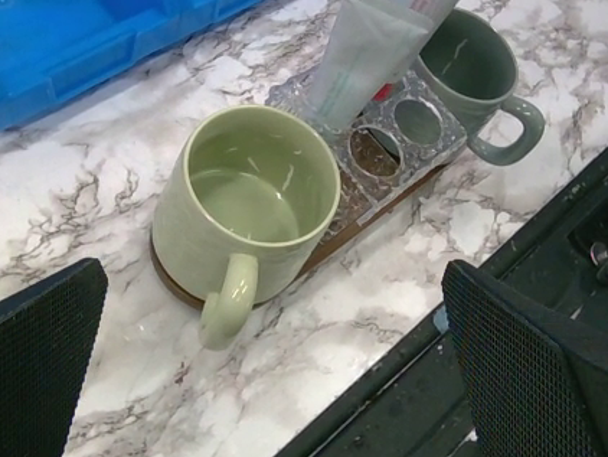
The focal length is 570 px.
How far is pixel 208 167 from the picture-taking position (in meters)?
0.370

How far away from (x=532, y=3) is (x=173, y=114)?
478 millimetres

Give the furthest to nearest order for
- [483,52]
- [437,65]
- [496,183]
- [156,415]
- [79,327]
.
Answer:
[496,183]
[437,65]
[483,52]
[156,415]
[79,327]

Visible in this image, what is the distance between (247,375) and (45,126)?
228mm

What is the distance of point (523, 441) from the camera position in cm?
10.2

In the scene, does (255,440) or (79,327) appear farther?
(255,440)

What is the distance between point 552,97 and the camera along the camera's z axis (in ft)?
1.986

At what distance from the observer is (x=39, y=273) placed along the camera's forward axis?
1.185 feet

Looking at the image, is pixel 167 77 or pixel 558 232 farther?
pixel 558 232

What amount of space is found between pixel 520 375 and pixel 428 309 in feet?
1.150

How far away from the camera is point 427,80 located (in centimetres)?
39.0

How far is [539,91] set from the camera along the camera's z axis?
60.2 centimetres

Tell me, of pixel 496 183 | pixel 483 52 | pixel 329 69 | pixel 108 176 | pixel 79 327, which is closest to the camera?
pixel 79 327

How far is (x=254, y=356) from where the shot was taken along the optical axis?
0.385 m

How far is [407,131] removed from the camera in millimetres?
371

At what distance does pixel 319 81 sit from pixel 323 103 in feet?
0.045

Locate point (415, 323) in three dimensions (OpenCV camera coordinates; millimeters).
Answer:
(85, 72, 436)

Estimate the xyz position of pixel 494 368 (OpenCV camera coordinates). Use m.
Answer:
(0.038, 0.028, 0.115)

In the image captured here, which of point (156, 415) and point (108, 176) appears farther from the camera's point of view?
point (108, 176)

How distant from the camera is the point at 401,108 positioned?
1.233 ft

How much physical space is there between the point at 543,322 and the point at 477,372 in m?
0.030

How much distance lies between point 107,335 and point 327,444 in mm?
160

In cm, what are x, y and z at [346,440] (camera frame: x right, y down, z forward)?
(2.8, 14.1, 38.4)
